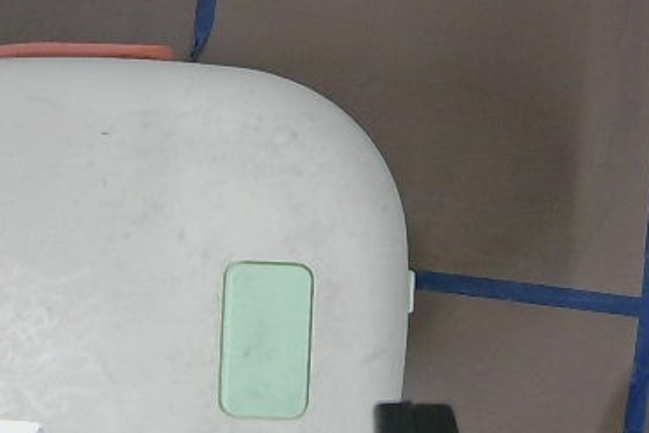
longest dimension the green button
(Unit: cm) No need to be exact.
Answer:
About 4 centimetres.
Check whether the green button measures more than 5 centimetres from side to side.
Answer:
No.
Say the depth of the green button. (Unit: cm) No need to be exact.
Answer:
About 23 centimetres.
